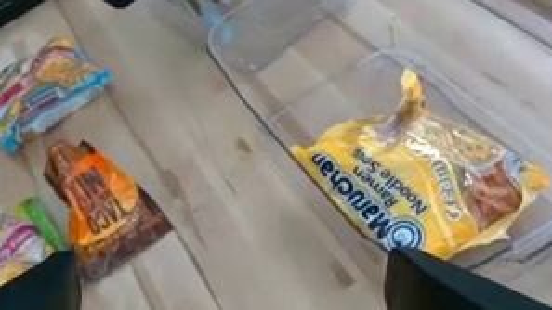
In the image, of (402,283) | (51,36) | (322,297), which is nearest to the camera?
(402,283)

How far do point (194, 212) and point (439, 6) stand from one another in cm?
27.9

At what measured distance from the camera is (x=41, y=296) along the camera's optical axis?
0.268ft

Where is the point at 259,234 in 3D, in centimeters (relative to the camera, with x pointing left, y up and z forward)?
(1.4, -5.9, 44.9)

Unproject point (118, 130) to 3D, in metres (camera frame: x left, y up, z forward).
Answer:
(0.147, 0.023, 0.549)

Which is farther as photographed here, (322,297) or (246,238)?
(246,238)

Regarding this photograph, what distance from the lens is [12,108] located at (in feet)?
1.79

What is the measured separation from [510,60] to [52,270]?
1.539 feet

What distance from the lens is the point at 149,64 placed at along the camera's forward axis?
1.960ft

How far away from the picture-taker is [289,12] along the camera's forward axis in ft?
1.95

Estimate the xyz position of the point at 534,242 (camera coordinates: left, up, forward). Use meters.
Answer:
(-0.160, -0.055, 0.404)

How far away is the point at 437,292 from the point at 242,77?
1.539 feet

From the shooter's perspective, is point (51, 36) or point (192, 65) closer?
point (192, 65)

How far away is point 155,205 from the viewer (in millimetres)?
483

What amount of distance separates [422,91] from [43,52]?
1.129 feet

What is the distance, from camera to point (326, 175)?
1.347 feet

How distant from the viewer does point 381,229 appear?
1.242ft

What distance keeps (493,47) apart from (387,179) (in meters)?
0.18

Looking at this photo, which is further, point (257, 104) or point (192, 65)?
point (192, 65)

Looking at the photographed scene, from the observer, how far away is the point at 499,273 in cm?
39.6

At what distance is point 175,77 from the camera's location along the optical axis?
57.6cm

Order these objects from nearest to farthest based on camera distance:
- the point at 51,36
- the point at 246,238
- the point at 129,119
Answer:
the point at 246,238 < the point at 129,119 < the point at 51,36

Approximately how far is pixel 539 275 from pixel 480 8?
248 mm
